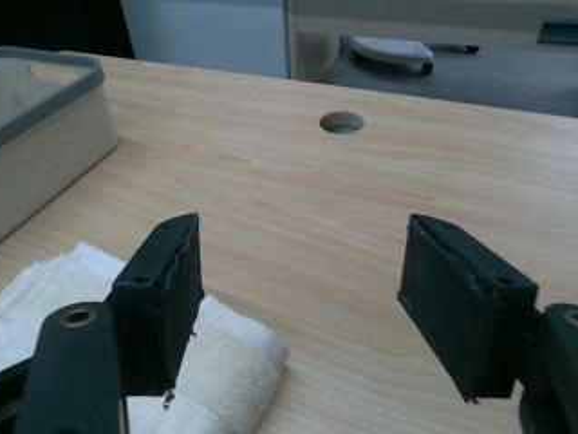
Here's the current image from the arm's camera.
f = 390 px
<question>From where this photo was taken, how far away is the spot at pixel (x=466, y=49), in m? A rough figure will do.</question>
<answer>1.98</answer>
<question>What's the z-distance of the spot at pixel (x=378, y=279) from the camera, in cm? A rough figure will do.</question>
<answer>28</answer>
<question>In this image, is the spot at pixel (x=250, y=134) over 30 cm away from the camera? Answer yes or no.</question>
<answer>yes</answer>
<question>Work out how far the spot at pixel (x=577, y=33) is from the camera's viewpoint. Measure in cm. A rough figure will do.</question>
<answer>117</answer>
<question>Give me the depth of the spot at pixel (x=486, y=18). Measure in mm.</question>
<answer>1236</answer>
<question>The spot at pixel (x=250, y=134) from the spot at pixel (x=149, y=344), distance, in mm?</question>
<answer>379</answer>
